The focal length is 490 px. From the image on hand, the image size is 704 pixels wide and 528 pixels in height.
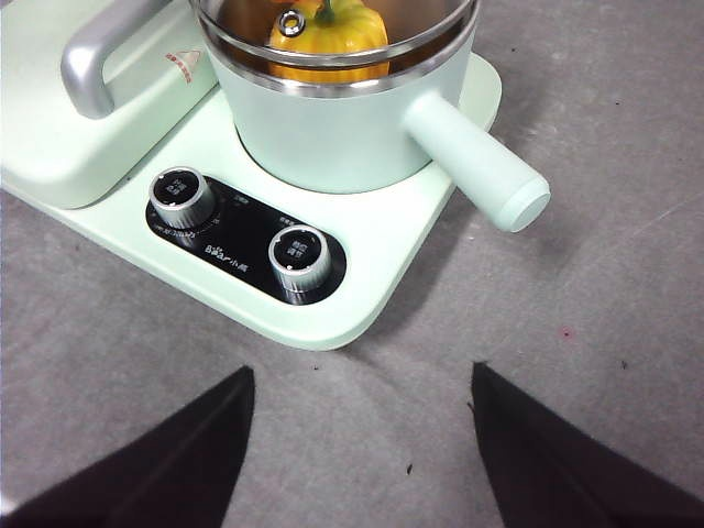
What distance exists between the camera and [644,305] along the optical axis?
0.331 m

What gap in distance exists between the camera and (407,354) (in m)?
0.319

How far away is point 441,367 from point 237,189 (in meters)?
0.172

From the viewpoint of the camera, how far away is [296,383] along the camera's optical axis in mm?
311

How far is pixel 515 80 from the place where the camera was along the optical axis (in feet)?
1.434

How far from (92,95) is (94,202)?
65 mm

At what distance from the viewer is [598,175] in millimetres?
384

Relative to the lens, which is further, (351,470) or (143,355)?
(143,355)

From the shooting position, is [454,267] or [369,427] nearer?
[369,427]

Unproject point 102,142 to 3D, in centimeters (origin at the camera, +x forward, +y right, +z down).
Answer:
(29.9, -15.5, -7.2)

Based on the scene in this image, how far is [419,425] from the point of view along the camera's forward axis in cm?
29.7

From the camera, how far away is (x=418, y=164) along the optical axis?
1.021 feet

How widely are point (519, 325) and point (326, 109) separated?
0.187 metres

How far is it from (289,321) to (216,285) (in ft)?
0.162

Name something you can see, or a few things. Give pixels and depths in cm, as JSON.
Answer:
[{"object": "steamer", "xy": [331, 132], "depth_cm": 26.4}, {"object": "pumpkin", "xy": [331, 31], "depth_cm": 31.0}]

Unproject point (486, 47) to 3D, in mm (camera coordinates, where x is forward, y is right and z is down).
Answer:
(458, 116, -198)

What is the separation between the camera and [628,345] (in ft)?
1.043

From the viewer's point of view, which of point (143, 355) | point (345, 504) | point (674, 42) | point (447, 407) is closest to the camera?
point (345, 504)
